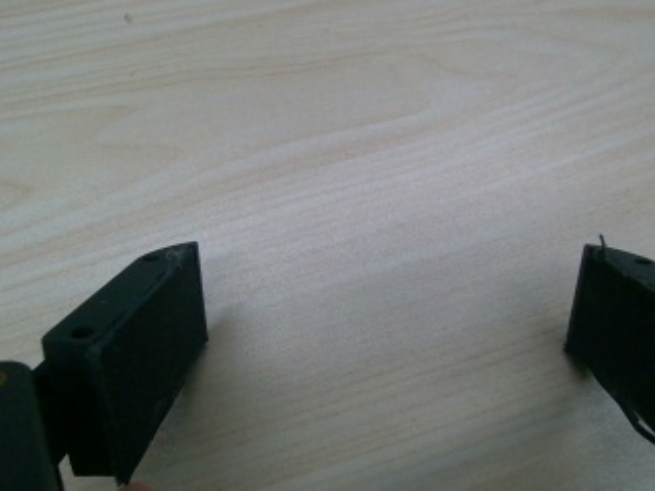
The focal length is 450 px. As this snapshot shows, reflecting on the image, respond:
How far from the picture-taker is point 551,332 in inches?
4.08

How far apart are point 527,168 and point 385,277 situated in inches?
2.06

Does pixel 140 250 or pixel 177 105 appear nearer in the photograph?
pixel 140 250

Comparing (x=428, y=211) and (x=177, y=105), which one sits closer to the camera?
(x=428, y=211)

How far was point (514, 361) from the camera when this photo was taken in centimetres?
10.1

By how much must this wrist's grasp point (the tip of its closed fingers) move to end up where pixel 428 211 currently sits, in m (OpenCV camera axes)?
(0.012, -0.017, 0.005)

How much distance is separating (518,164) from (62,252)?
12.6cm

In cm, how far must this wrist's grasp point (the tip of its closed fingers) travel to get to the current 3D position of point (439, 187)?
3.0

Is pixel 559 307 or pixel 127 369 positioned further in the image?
pixel 559 307

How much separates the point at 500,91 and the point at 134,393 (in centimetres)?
12.9

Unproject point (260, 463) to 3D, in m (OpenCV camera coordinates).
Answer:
(-0.014, 0.047, 0.096)

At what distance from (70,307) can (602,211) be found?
138 mm

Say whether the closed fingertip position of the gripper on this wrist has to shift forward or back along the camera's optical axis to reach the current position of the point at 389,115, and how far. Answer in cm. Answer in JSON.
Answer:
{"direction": "forward", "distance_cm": 2.1}

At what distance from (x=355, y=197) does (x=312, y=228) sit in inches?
0.59

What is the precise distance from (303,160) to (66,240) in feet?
0.219

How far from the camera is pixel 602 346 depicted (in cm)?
8.1

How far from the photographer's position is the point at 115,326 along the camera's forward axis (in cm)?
6.5

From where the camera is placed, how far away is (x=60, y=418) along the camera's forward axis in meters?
0.064

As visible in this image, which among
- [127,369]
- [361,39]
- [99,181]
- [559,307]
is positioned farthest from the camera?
[361,39]

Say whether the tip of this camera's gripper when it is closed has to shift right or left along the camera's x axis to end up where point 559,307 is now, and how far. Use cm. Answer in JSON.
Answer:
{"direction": "right", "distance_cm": 4.2}

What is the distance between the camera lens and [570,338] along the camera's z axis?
0.101m

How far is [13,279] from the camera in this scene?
115 mm

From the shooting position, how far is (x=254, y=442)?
98 millimetres

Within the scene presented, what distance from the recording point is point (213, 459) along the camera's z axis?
0.097m

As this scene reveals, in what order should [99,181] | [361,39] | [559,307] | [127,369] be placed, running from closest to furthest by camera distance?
[127,369] → [559,307] → [99,181] → [361,39]

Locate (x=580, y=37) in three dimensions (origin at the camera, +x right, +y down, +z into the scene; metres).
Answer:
(0.086, -0.071, 0.146)

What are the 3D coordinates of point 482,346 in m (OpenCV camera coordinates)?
(0.037, 0.024, 0.103)
